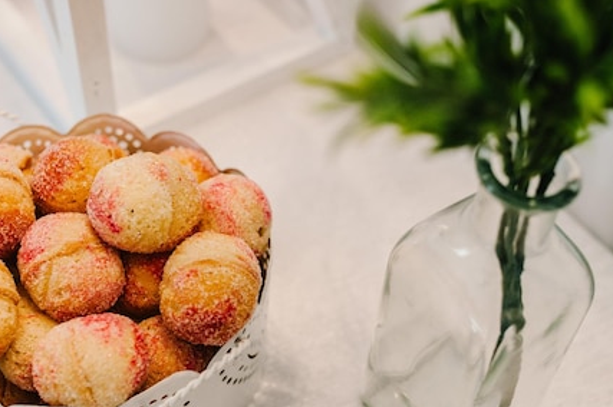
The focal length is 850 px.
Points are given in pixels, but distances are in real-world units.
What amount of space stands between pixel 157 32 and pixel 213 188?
385 millimetres

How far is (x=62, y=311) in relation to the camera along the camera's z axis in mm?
543

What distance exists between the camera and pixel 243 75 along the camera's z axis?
93cm

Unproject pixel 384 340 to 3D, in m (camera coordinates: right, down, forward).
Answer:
(0.06, 0.11, 0.66)

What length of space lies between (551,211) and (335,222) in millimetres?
388

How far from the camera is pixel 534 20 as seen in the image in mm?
341

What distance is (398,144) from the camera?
370 millimetres

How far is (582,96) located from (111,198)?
0.32 m

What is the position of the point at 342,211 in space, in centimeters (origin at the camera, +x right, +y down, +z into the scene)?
(4, 1, 84)

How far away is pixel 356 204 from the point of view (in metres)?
0.85

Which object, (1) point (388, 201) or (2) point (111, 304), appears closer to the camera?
(2) point (111, 304)

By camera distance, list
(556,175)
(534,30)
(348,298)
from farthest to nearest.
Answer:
(348,298), (556,175), (534,30)

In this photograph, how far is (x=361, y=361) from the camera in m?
0.72

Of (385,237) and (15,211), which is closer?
(15,211)

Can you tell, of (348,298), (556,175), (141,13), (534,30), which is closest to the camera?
(534,30)

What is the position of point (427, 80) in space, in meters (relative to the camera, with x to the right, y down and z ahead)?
(0.05, -0.05, 0.35)

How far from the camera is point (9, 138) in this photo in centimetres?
66

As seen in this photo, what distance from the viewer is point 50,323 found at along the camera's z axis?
550 millimetres

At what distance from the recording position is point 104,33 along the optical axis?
759 mm

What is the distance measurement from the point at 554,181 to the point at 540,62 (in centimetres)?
14

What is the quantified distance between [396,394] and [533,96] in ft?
1.20

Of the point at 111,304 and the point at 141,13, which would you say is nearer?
the point at 111,304

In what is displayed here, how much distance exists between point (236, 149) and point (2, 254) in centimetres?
35
